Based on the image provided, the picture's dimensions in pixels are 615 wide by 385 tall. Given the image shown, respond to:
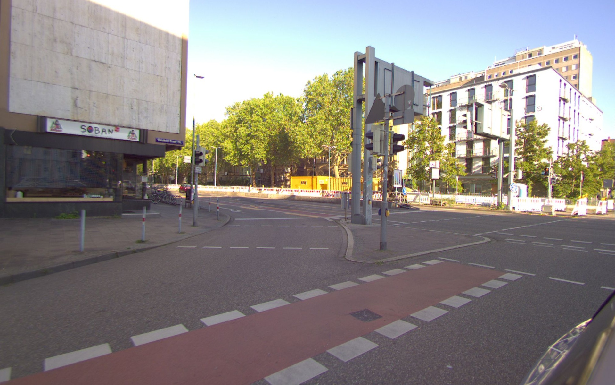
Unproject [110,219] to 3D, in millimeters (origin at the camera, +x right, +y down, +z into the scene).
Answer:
(-7258, 1129, 11979)

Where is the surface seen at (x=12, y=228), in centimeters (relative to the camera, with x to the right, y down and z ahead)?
(-857, 111, 937)

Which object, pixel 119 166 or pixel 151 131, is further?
pixel 119 166

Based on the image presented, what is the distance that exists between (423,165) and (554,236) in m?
37.2

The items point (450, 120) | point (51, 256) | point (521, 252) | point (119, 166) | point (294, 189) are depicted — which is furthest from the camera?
point (450, 120)

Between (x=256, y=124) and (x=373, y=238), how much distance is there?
58.4 metres

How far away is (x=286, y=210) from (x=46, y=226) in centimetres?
1238

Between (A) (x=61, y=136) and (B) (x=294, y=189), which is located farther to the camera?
(B) (x=294, y=189)

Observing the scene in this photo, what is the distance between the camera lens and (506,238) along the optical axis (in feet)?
32.6

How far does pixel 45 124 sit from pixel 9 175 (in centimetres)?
201

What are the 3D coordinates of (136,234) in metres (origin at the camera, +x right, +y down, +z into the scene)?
(-5.12, 1.34, 9.76)

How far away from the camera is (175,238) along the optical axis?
31.0 feet

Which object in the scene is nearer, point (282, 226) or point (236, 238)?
point (236, 238)

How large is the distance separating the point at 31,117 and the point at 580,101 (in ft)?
230

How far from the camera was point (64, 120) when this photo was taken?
1165cm

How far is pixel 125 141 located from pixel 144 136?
2.48 ft

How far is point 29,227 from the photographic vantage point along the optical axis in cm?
974

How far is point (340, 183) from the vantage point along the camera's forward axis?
37.8m

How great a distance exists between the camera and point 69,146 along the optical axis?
11880 millimetres

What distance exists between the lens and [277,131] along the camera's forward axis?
6564cm

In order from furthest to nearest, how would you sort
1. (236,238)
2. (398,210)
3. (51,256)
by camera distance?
(398,210)
(236,238)
(51,256)

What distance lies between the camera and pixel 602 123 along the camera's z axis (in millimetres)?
64014

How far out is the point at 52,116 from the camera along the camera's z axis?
1151 cm
